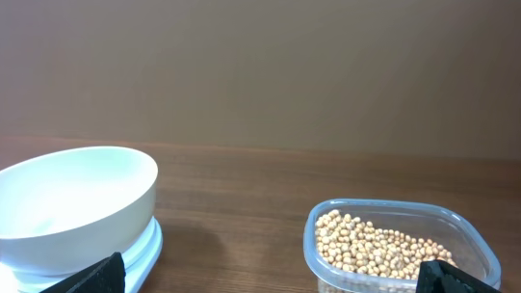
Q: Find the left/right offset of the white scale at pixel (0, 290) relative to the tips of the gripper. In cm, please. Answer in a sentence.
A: Measured left/right from the fingertips, the white scale at pixel (0, 290) sits 25.2cm left.
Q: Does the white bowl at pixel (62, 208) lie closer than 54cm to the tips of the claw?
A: Yep.
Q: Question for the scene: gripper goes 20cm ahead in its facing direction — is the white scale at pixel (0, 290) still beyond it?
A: Nope.
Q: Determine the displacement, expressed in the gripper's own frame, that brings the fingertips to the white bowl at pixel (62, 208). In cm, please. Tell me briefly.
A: Go 24.7cm left, 12.7cm down and 22.6cm forward.
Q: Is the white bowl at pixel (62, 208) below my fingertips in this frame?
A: Nope.
